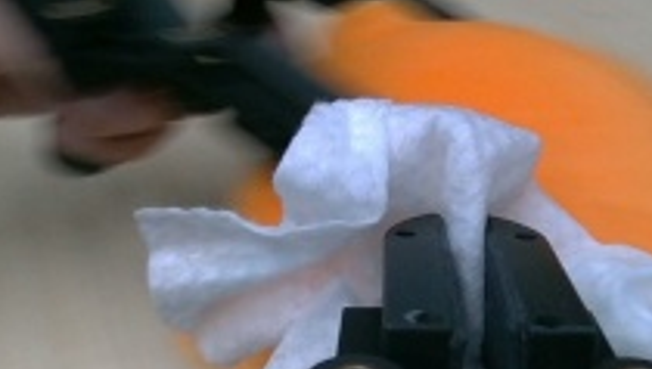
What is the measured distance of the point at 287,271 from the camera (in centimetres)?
10.9

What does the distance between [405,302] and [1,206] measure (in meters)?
0.263

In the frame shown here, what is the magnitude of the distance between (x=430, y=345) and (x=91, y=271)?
0.214 m

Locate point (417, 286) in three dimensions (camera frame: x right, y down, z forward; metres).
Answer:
(0.011, 0.012, 0.080)

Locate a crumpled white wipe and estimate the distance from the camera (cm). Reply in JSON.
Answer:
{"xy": [355, 187], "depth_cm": 10.5}

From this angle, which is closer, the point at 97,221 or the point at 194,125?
the point at 97,221

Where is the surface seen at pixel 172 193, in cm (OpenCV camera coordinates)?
(-6.3, 0.4, 28.9)

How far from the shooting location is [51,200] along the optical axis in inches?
11.67

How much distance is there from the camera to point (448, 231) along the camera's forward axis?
102 mm

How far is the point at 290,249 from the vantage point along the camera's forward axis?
107 millimetres

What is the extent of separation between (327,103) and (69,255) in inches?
7.09

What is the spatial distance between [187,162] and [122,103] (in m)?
0.123

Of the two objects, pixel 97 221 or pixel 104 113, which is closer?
pixel 104 113

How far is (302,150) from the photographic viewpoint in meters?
0.112

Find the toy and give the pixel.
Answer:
(600, 141)

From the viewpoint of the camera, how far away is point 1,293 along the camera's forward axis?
257 millimetres

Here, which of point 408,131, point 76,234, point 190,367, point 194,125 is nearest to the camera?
point 408,131

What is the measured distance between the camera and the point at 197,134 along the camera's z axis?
0.320m

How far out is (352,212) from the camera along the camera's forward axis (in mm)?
104
